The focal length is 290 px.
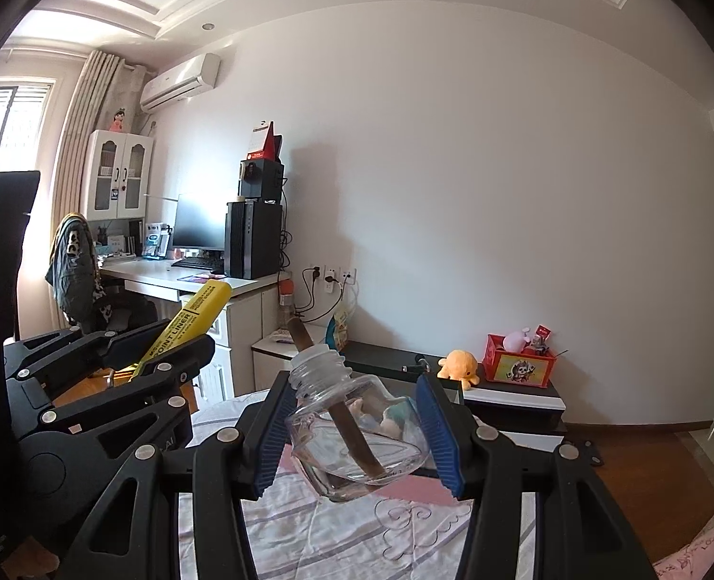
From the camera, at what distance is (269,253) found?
1425mm

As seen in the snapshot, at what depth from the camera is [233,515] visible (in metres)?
0.043

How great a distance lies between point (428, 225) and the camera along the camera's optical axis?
54.63 inches

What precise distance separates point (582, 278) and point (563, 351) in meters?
0.402

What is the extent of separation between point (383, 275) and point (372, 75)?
45.38 inches

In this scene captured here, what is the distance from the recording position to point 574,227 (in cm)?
118.2

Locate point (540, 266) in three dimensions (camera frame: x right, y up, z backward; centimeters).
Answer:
(92.3, 12.9, -126.4)

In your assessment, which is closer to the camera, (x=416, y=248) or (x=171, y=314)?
(x=416, y=248)

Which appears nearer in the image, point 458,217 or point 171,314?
point 458,217

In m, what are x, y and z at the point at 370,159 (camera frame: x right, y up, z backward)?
(0.070, 0.675, -1.409)

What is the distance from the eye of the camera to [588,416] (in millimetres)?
1264

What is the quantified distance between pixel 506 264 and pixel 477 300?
23.4 centimetres

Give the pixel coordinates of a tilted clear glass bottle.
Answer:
[361, 436]

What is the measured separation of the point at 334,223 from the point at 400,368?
2.627 ft

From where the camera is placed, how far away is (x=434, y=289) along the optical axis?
1.424 meters

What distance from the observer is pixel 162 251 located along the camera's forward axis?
181.3cm

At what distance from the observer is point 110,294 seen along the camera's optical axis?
1273mm

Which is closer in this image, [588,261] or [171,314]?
[588,261]
